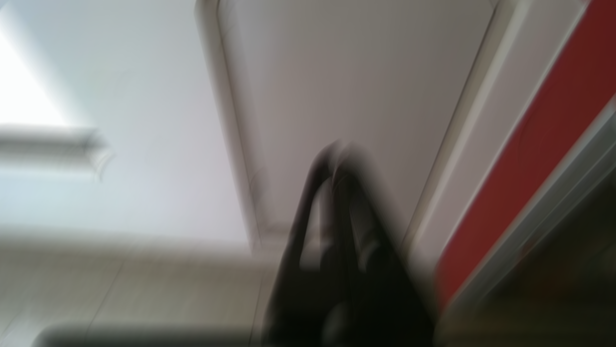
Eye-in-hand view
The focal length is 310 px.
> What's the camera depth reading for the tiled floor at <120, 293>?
About 118.1 centimetres.
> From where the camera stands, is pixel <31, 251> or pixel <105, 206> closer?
The nearer one is pixel <105, 206>.
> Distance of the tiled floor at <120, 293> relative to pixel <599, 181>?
About 144.6 centimetres apart.
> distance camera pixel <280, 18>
I'd estimate 59.0 centimetres.
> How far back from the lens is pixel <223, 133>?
That's 77.3 centimetres.
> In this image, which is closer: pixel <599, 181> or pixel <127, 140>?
The nearer one is pixel <599, 181>.
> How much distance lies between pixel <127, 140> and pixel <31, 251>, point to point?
Best guess: 95.1 centimetres.
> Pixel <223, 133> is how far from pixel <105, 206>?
About 59.2 centimetres apart.
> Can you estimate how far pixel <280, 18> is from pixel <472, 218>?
It comes to 69.3 centimetres.
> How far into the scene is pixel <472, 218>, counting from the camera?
Estimated at 84.2 centimetres.
